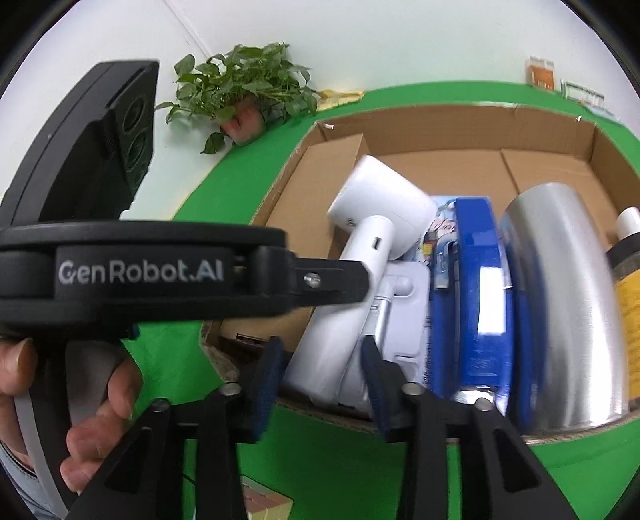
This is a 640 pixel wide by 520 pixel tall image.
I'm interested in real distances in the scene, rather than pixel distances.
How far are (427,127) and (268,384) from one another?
1.130ft

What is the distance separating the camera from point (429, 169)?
0.28m

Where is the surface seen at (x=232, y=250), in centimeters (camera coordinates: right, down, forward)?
(-2.4, -0.7, 6.5)

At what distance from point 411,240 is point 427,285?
0.03 meters

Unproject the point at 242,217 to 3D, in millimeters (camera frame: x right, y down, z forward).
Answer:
(-158, -117, 481)

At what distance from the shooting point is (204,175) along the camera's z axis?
2.538ft

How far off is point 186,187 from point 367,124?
0.69 metres

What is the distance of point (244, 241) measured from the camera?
0.219ft

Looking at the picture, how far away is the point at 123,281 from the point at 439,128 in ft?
1.19

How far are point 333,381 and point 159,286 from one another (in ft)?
0.26

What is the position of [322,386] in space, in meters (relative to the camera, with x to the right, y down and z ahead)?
(0.001, 0.047, 0.097)

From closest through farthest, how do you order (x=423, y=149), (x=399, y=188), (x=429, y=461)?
(x=429, y=461) < (x=399, y=188) < (x=423, y=149)

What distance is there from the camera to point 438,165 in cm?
27.8

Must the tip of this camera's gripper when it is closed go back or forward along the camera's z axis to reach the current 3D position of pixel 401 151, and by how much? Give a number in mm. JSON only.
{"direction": "forward", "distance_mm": 186}

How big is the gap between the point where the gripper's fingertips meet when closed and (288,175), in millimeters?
209

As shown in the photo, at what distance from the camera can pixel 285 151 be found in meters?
0.58

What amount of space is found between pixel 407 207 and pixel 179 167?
823 millimetres

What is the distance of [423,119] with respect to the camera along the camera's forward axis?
0.26 m

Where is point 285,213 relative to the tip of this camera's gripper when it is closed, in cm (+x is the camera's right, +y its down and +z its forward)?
(-3.3, -9.6, 10.5)

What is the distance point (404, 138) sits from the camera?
29.5 centimetres

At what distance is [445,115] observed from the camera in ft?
0.79

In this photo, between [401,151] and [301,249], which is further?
[401,151]

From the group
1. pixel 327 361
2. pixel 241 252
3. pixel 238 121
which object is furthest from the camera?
pixel 238 121

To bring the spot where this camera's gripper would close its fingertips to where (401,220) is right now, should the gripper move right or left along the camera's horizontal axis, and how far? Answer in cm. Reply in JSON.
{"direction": "right", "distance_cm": 5.0}

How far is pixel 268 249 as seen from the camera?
70 mm

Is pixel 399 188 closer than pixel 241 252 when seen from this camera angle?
No

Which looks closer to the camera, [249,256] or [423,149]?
[249,256]
